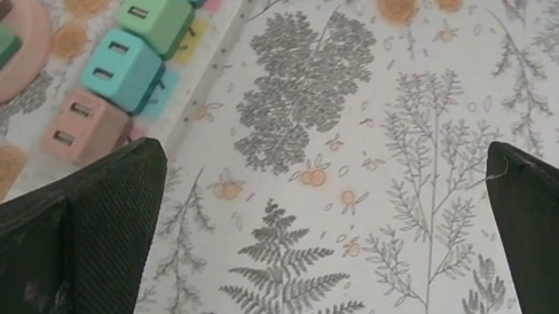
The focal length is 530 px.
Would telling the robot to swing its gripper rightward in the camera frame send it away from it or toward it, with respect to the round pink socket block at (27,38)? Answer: away from it
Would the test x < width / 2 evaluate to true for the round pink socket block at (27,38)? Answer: yes
